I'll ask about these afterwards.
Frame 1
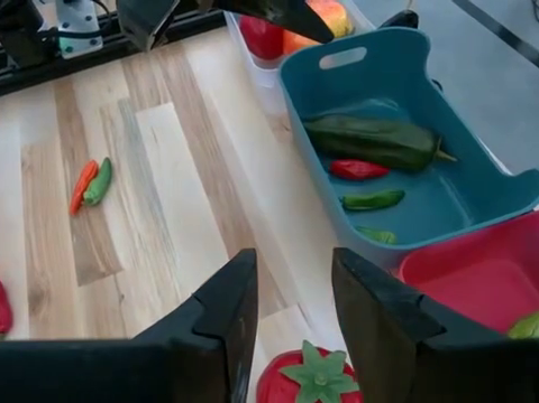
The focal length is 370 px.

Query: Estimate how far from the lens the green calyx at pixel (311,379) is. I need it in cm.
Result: 21.1 cm.
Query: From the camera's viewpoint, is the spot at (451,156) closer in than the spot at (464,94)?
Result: Yes.
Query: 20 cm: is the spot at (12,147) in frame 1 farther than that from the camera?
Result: Yes.
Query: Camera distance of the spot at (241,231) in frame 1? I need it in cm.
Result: 32.9 cm.
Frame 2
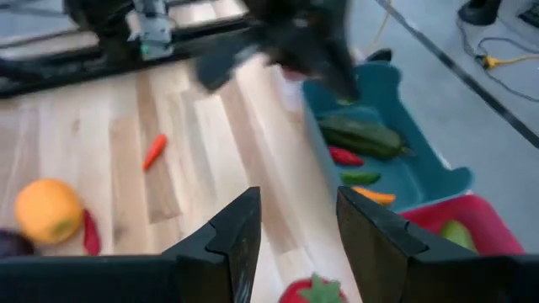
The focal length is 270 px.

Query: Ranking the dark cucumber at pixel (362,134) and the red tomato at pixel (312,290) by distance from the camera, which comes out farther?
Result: The dark cucumber.
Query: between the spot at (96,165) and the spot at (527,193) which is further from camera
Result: The spot at (527,193).
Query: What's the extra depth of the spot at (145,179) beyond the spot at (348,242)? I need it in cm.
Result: 27.6 cm.
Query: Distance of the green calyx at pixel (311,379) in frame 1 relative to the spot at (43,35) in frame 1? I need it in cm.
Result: 47.3 cm.
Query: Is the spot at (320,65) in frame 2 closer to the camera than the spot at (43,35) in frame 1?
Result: Yes.
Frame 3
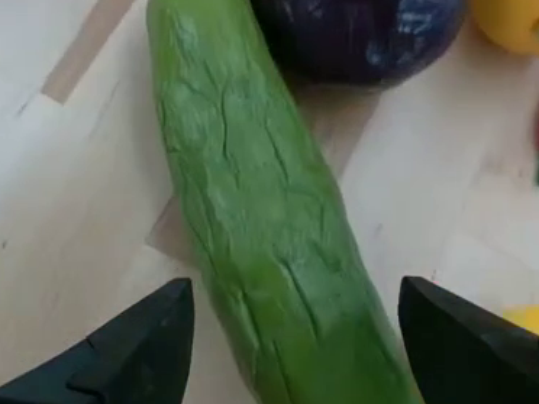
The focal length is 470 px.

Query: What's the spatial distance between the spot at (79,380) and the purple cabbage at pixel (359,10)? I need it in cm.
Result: 11.2 cm.
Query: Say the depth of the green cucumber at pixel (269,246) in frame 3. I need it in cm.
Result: 11.5 cm.
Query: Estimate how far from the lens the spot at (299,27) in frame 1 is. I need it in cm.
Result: 21.7 cm.
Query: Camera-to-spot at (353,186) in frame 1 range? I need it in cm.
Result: 34.4 cm.
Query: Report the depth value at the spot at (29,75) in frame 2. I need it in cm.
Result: 42.7 cm.
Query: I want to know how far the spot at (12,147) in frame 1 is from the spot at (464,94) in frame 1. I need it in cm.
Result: 158.8 cm.
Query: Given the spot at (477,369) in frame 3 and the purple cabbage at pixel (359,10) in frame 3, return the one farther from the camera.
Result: The purple cabbage at pixel (359,10) in frame 3.
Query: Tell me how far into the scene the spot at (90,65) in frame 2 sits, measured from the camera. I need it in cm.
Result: 45.9 cm.
